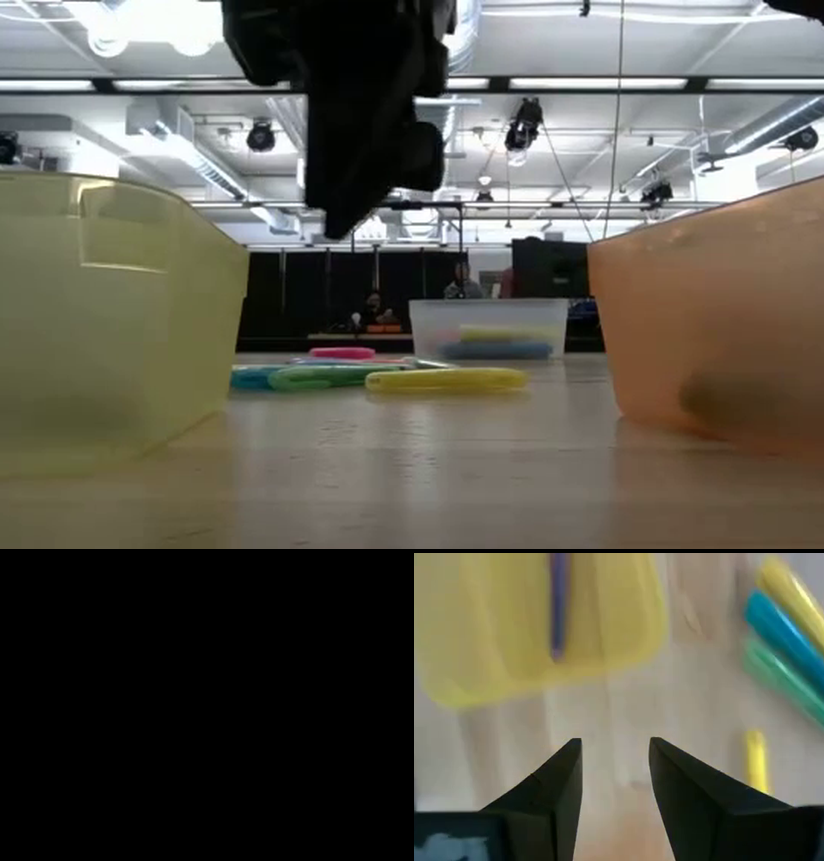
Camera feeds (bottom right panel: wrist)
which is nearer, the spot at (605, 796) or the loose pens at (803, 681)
the loose pens at (803, 681)

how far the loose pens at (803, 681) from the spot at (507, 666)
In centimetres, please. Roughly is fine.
19 cm

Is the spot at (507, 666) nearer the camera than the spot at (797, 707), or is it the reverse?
the spot at (797, 707)

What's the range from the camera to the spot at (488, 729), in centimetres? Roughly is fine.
21 cm

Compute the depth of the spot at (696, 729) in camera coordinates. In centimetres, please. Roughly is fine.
18 cm

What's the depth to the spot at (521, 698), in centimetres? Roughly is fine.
20 cm

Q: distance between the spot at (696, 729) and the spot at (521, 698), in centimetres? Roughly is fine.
12 cm

